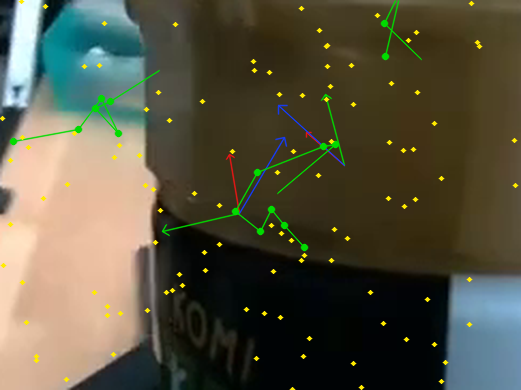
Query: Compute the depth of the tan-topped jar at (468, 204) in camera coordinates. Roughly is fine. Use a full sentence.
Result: The depth of the tan-topped jar at (468, 204) is 5 cm.
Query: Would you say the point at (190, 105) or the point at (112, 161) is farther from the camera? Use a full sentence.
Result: Between the point at (190, 105) and the point at (112, 161), the more distant from the lens is the point at (112, 161).
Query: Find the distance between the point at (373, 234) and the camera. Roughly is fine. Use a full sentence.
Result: The z-distance from the camera to the point at (373, 234) is 5 cm.
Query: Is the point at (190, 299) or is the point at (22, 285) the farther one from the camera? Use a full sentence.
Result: Between the point at (190, 299) and the point at (22, 285), the greater distance from the camera belongs to the point at (22, 285).
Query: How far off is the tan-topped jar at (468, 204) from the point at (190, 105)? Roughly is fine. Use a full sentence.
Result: The real-world distance between the point at (190, 105) and the tan-topped jar at (468, 204) is approximately 3 cm.
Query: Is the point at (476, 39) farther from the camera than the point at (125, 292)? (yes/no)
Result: no
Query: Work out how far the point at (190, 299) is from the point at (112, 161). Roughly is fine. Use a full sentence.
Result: The distance separating the point at (190, 299) and the point at (112, 161) is roughly 57 cm.
